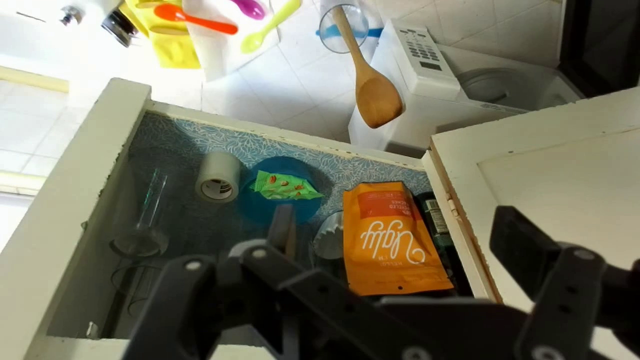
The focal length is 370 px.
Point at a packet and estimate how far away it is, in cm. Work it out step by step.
Pixel: (392, 260)
Edges: (343, 242), (428, 233)
Apparent size = √((428 - 343)² + (242 - 233)²) = 85 px
Real size ≈ 12.6 cm
Distance from the camera = focal length × real size / apparent size = 370 × 12.6 / 85 = 54.8 cm
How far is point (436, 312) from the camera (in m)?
0.093
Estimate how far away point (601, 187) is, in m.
0.440
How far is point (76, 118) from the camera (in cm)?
79.1
